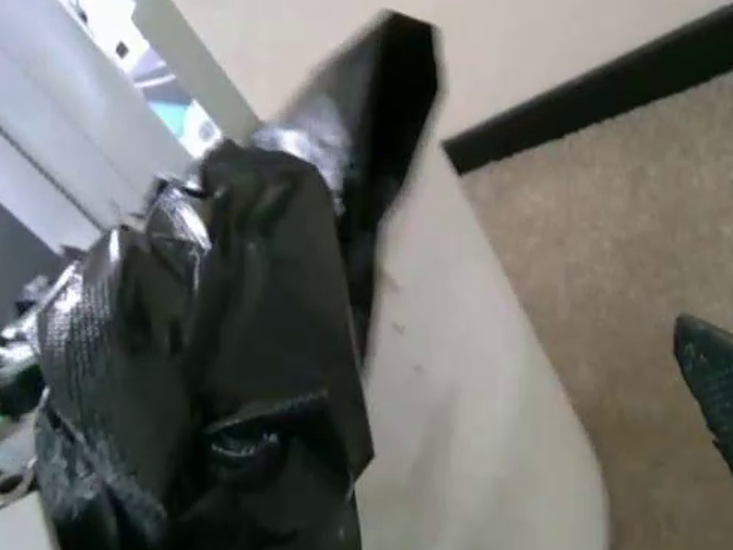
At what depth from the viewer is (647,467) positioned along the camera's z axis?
332mm

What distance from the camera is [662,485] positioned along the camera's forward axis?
318mm

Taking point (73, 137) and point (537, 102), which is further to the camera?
point (73, 137)

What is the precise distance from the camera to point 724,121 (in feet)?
1.44

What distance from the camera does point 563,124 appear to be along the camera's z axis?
595 mm

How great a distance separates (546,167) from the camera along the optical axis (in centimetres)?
59.9

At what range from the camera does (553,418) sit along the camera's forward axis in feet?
0.95

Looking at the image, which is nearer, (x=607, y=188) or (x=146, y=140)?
(x=607, y=188)

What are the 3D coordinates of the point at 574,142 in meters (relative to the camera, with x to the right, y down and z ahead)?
(0.254, -0.122, 0.582)

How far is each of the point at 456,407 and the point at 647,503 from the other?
0.640ft

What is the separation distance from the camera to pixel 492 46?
1.941 feet

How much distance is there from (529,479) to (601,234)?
291 millimetres

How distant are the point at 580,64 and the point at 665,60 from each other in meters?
0.09

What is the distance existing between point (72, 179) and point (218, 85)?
41.6cm

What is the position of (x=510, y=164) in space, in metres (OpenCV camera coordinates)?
(0.197, -0.113, 0.658)

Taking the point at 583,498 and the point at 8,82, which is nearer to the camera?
the point at 583,498

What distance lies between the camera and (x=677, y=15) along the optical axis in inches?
18.43
